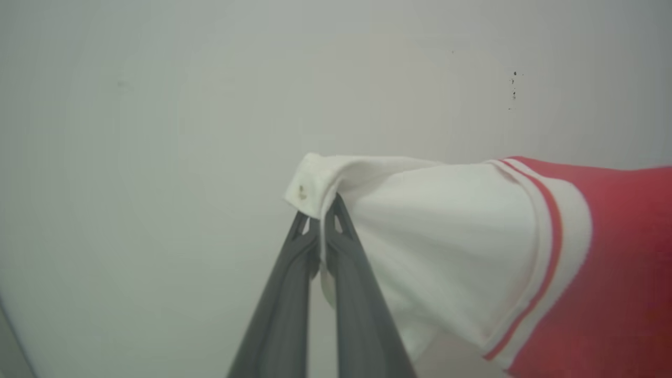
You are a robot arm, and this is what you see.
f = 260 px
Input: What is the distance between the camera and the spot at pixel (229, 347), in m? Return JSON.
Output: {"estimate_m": 0.404}
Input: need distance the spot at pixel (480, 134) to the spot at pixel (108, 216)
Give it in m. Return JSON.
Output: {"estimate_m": 0.548}
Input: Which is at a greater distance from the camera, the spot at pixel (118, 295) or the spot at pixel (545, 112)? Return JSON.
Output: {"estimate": "spot at pixel (118, 295)"}
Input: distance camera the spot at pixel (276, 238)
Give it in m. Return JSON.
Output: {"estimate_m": 0.374}
